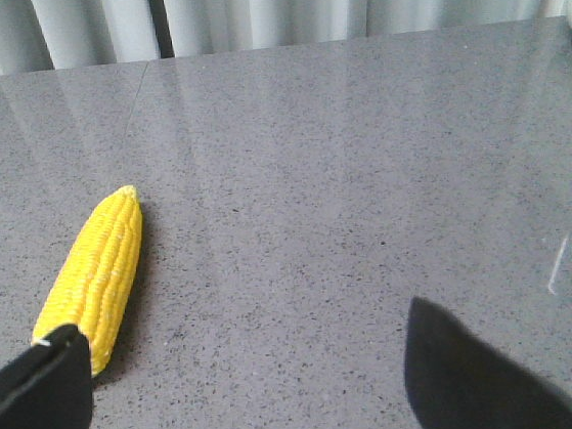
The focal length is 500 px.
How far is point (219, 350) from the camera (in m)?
0.326
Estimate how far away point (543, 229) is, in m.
0.382
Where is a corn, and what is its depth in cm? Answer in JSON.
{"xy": [88, 296], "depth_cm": 30.9}
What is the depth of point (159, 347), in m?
0.332
